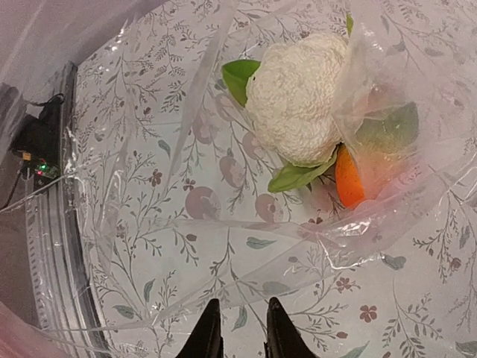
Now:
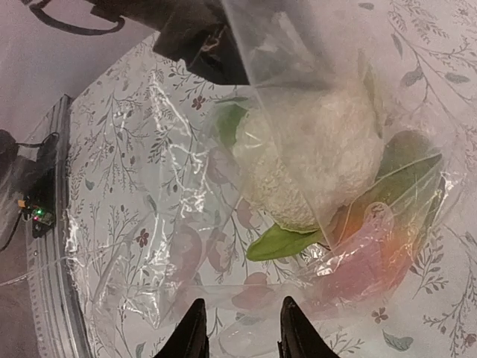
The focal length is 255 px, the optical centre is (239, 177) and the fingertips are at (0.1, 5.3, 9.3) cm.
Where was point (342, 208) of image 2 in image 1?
[340, 144]
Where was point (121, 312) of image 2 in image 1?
[129, 252]
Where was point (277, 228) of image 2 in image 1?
[290, 166]
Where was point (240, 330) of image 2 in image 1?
[250, 254]
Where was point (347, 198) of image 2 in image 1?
[342, 136]
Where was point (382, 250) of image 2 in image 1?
[373, 179]
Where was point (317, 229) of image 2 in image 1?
[321, 163]
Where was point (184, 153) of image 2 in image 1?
[197, 102]
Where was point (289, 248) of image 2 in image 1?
[300, 180]
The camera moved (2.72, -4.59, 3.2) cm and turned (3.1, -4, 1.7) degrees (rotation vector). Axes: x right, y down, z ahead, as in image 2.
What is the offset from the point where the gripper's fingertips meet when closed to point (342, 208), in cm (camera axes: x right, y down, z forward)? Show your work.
Same point in image 1: (340, 144)
Lens distortion: too large to triangulate
Depth ≈ 18.2 cm
Right of the camera ≈ 7.8 cm
Down from the camera ≈ 2.3 cm
Offset = (right, down, depth) - fingertips = (7.8, 2.3, 18.2) - (0.1, 5.3, 9.3) = (7.7, -3.0, 8.9) cm
If I closed now, would that point be between the fingertips? no
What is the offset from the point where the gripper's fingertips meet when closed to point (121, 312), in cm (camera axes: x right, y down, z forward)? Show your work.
Same point in image 1: (129, 252)
Lens distortion: too large to triangulate
Depth ≈ 23.1 cm
Right of the camera ≈ -13.0 cm
Down from the camera ≈ 14.7 cm
Offset = (right, down, depth) - fingertips = (-13.0, 14.7, 23.1) - (0.1, 5.3, 9.3) = (-13.1, 9.4, 13.8) cm
If I closed now, would that point be between the fingertips? no
